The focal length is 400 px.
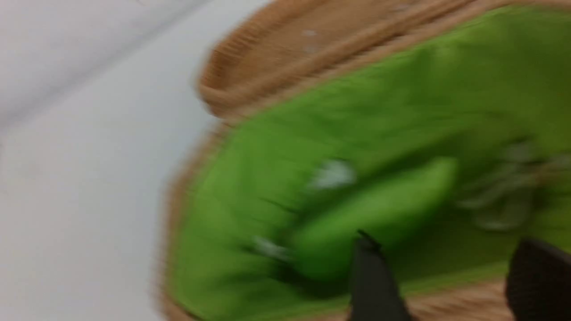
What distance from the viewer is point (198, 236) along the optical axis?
0.256 meters

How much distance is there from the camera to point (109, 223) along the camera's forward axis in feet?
1.308

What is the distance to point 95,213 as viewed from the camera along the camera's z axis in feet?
1.344

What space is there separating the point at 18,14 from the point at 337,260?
0.483m

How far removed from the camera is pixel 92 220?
408mm

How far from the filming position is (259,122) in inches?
10.58

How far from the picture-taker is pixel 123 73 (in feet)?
1.611

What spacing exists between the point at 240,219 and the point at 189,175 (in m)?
0.046

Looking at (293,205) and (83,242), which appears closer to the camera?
(293,205)

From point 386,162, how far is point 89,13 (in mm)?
428

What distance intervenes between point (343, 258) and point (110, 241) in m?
0.251

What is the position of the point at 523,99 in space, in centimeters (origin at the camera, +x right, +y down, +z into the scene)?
(13.9, -3.9, 24.0)

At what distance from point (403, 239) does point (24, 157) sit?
46.0cm

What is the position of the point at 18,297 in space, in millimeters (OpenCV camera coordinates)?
(-261, 128, 389)

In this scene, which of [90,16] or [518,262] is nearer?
[518,262]

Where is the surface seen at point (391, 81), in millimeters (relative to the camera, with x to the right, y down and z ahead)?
(64, -52, 250)

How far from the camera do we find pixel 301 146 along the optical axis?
282mm

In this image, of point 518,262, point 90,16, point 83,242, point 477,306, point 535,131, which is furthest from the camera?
point 90,16

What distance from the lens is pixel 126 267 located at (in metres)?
0.370

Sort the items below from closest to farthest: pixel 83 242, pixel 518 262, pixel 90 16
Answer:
pixel 518 262
pixel 83 242
pixel 90 16

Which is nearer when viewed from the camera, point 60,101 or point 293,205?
point 293,205

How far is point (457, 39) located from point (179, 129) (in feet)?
0.942

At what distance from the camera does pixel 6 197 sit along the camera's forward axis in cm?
46.2
